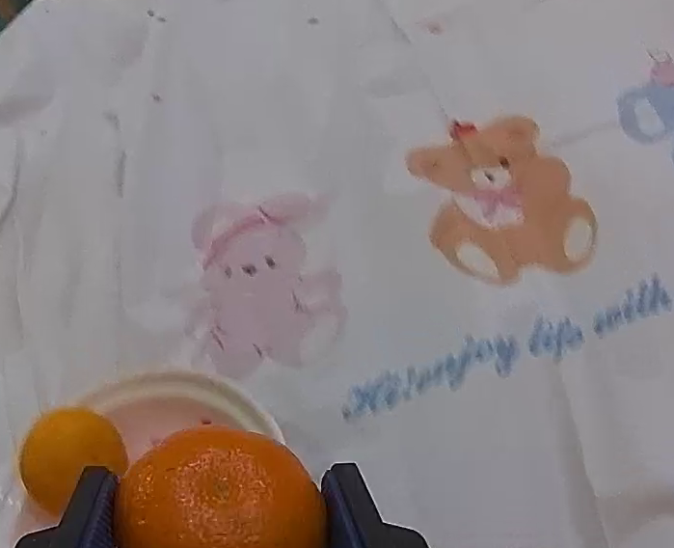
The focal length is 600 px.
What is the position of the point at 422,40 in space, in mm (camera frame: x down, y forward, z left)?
(-198, 478, -79)

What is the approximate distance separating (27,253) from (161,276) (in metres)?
0.149

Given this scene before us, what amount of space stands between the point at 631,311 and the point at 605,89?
179 mm

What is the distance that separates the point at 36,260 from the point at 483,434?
0.377 meters

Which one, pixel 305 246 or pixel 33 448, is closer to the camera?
pixel 33 448

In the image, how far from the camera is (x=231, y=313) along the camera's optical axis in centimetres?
37.0

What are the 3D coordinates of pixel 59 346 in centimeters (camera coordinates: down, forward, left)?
(5.0, 38.9, 19.7)

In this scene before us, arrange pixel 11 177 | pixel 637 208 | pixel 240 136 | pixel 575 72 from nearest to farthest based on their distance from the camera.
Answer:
pixel 637 208
pixel 575 72
pixel 240 136
pixel 11 177

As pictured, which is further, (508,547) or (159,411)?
(159,411)

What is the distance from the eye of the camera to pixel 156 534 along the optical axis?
0.096m

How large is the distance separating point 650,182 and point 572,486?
0.617ft

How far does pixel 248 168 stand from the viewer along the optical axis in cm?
45.1

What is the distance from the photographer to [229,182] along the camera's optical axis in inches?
17.64

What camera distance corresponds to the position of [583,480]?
0.808 feet

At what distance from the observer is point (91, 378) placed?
0.367 meters

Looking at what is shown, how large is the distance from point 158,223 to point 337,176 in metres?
0.139

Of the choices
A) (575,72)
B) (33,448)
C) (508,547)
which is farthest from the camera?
(575,72)

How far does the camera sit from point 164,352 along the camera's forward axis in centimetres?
36.7

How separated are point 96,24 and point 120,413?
569 mm

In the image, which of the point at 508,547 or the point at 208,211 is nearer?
the point at 508,547

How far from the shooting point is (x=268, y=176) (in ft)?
1.434

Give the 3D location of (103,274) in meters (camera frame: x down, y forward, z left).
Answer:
(-0.001, 0.417, 0.172)

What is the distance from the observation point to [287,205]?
41.2 centimetres
